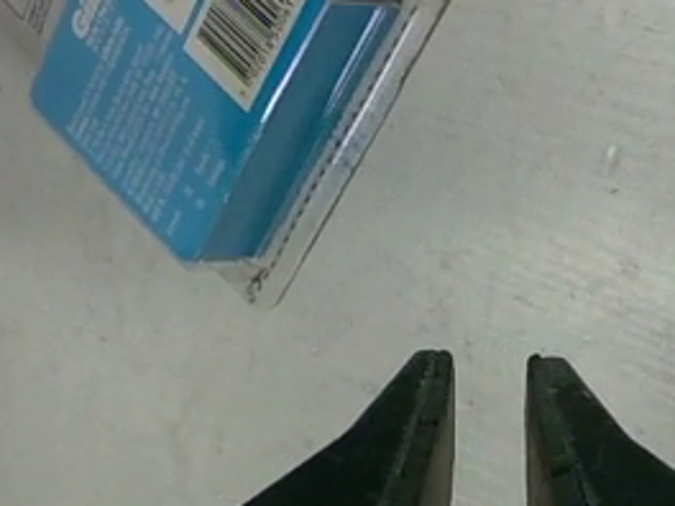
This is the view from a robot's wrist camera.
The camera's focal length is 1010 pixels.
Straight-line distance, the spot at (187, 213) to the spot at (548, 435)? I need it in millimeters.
Straight line: 155 millimeters.
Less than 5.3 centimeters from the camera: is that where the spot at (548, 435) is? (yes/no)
No.
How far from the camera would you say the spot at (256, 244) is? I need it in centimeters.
Estimated at 25.7 centimeters.
